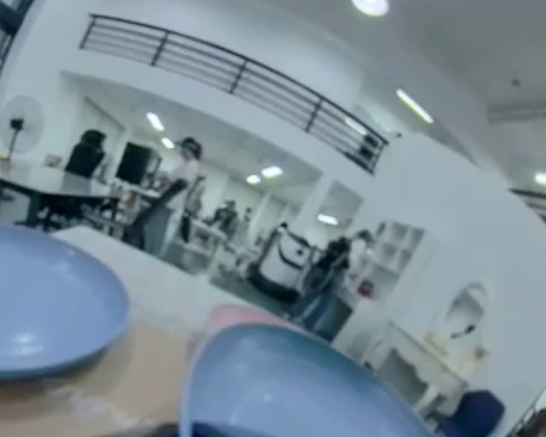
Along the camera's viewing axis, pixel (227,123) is 14.8 feet out.
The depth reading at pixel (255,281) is 13.6 feet.
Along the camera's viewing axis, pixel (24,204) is 8.0 feet out.
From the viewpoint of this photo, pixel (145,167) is 8.9 feet away.
